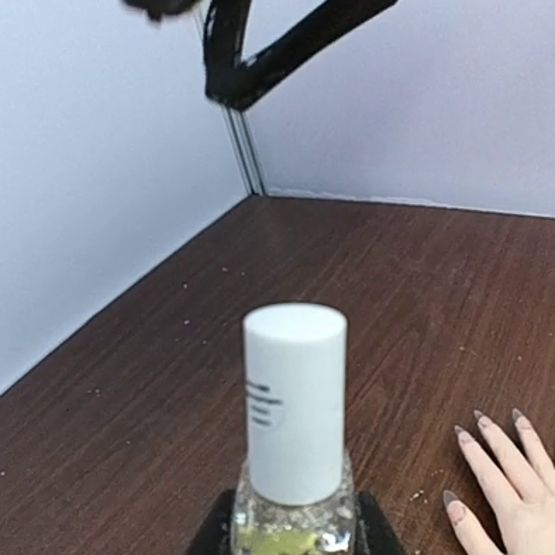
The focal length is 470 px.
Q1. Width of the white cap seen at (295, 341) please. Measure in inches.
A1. 0.6 in

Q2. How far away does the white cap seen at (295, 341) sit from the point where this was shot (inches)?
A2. 2.6 in

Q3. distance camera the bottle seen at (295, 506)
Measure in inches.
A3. 2.7 in

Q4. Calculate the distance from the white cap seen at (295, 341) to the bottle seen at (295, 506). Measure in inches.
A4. 1.1 in

